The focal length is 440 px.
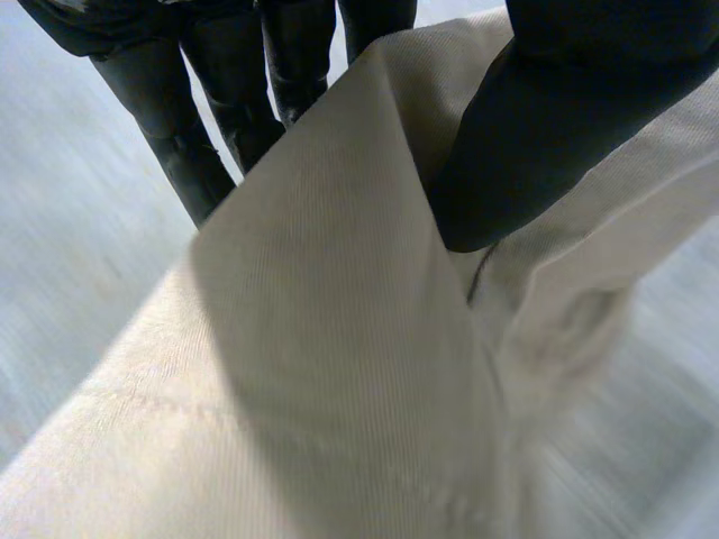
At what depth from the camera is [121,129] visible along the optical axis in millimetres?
861

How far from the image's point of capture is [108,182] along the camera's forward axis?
2.708ft

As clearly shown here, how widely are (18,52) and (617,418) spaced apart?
131.7cm

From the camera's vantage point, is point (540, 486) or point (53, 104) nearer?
point (540, 486)

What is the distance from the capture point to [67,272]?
77.1 cm

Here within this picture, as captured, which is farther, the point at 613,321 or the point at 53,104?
the point at 53,104

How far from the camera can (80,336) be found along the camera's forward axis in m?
0.731

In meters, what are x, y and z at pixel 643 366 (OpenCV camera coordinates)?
(0.388, 0.129, 0.601)

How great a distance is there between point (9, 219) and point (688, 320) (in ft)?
3.762

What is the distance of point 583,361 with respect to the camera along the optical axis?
23.74 inches

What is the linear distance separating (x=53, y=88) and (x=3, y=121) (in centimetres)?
11.7

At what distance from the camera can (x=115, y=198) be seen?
2.670ft

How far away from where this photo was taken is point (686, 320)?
623 mm

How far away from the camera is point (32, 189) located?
830 millimetres

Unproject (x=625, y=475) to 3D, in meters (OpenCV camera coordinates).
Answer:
(0.336, 0.258, 0.556)

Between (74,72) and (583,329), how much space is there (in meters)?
1.085

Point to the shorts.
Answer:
(338, 338)
